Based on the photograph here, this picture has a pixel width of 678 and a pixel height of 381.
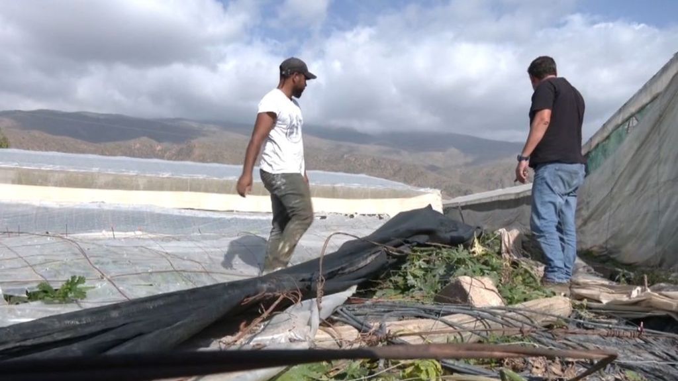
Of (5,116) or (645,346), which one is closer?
(645,346)

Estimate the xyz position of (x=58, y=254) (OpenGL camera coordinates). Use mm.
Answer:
(-1614, -370, -3799)

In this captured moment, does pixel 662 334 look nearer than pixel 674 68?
Yes

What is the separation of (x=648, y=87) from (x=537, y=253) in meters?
1.98

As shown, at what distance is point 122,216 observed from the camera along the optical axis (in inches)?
272

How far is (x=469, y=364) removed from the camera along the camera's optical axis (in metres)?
2.58

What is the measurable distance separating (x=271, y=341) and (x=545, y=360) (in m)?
1.10

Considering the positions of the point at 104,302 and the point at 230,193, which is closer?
the point at 104,302

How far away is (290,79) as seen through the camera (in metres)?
4.22

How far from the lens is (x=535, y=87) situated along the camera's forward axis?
4.35 m

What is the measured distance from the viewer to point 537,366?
261 cm

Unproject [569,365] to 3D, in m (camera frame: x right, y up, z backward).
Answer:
(0.92, -0.70, -2.63)

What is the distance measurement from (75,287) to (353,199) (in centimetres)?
809

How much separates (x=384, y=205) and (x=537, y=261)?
6.01 m

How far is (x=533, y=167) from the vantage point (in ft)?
14.0

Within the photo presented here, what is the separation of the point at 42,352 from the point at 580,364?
6.66 ft

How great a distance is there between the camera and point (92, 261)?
3.70 meters

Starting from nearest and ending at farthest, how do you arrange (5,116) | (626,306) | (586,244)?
(626,306) < (586,244) < (5,116)

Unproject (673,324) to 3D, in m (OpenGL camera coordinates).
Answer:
(1.63, -0.65, -3.22)

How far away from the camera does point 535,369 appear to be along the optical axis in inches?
102

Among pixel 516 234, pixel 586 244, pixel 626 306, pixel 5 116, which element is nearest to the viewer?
pixel 626 306

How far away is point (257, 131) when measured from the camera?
13.2 ft

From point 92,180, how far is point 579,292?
7.39 meters
